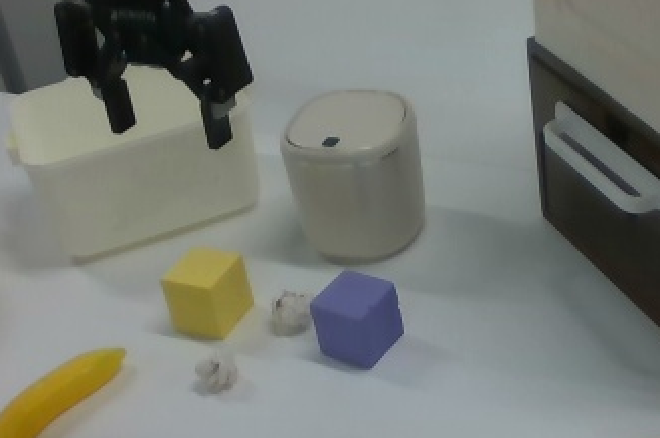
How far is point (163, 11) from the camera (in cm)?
83.8
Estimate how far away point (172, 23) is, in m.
0.84
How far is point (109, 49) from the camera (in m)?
0.87
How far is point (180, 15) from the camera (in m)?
0.84
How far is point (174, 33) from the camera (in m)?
0.84
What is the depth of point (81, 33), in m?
0.89
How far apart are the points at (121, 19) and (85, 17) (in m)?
0.04
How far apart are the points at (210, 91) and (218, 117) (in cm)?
2.2
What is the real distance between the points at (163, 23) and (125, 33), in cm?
3.7
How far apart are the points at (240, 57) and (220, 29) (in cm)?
2.7
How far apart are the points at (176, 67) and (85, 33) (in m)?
0.10
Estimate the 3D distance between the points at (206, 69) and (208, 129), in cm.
4.3
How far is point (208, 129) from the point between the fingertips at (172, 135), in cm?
5.0
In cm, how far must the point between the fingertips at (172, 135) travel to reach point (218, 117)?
6.0
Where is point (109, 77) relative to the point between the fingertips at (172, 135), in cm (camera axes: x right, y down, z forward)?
-4.3, -4.2, -1.3
